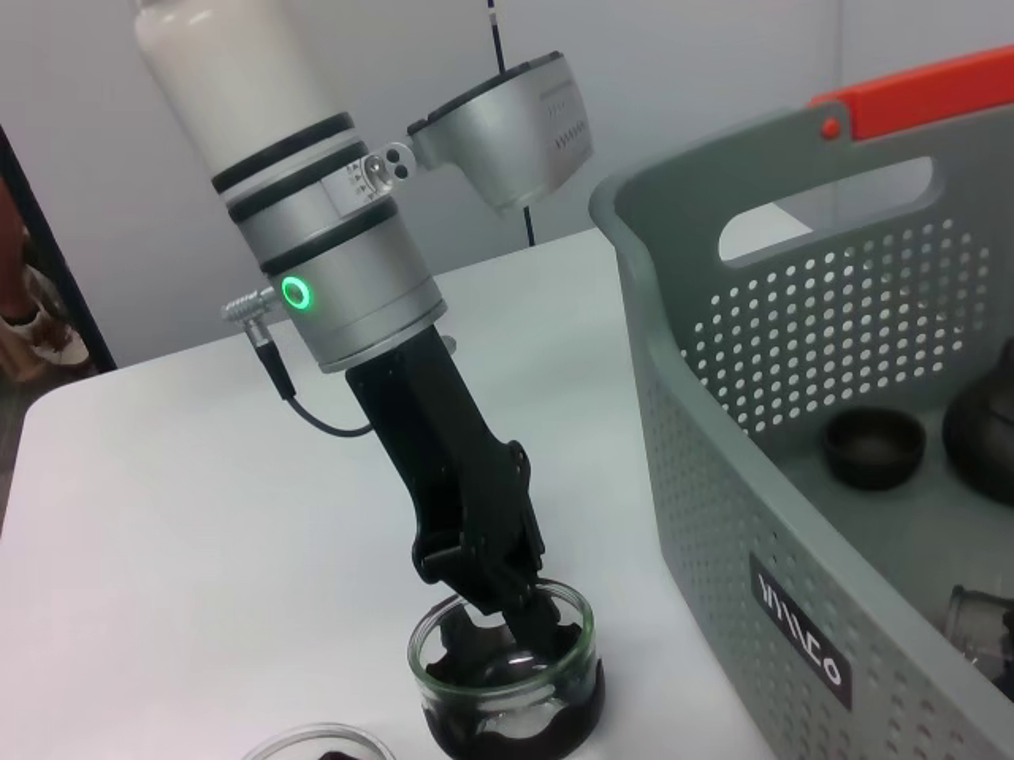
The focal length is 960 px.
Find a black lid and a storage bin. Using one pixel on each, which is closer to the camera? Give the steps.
Black lid: pixel (873, 448), depth: about 48.8 cm
Storage bin: pixel (761, 459), depth: about 28.9 cm
Comparison: 28.9 < 48.8
Closer: storage bin
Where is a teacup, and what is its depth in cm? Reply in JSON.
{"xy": [507, 673], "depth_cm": 39.2}
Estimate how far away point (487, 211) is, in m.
0.835
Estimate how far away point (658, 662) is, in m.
0.423
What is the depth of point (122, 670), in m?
0.478
